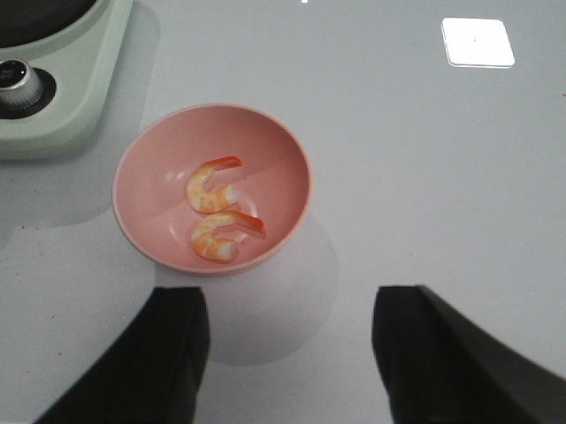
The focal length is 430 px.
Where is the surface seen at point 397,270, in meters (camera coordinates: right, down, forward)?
(0.088, 0.052, 0.330)

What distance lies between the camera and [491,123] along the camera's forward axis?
400mm

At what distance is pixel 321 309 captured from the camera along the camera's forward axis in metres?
0.315

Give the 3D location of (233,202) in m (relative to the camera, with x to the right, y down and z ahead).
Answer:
(-0.037, 0.001, 0.341)

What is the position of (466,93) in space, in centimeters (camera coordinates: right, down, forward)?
(17.7, -10.3, 41.6)

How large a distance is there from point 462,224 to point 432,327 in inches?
11.00

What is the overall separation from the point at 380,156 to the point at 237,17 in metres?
0.221

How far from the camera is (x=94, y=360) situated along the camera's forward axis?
29.7 cm

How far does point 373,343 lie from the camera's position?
0.379 feet

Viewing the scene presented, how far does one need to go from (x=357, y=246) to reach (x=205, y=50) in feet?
0.822

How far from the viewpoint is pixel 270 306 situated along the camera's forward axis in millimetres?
315

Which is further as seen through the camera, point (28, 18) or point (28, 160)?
point (28, 160)

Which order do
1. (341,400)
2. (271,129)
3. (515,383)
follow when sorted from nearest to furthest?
1. (515,383)
2. (341,400)
3. (271,129)

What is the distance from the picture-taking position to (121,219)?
11.07 inches

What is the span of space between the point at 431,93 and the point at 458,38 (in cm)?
8.5

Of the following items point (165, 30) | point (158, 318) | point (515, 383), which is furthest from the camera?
point (165, 30)

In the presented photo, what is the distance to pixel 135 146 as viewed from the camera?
31.1cm

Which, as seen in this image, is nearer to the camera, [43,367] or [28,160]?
[43,367]

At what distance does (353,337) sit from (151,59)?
0.320m

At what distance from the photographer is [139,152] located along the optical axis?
31.3cm

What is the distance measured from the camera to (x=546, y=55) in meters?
0.443

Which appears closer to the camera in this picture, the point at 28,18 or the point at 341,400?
the point at 341,400

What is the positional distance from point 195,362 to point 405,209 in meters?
0.277
